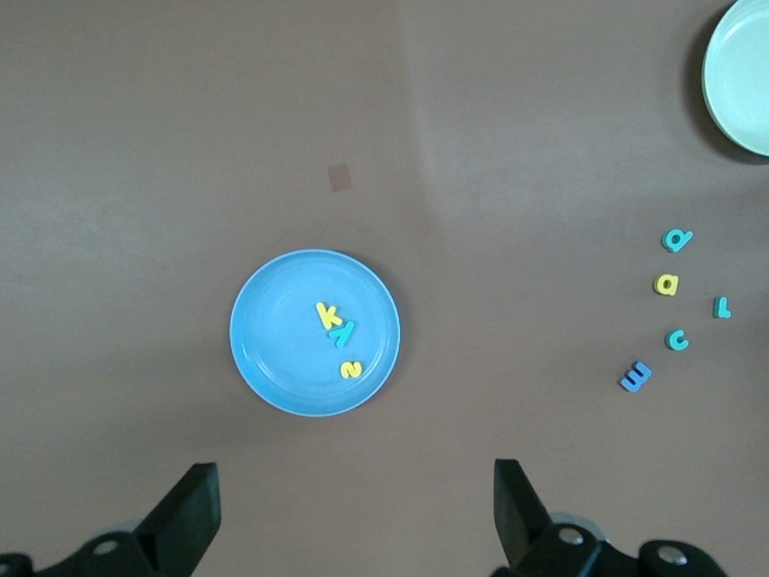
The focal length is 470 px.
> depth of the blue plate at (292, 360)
56.4 cm
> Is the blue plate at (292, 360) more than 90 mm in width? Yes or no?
yes
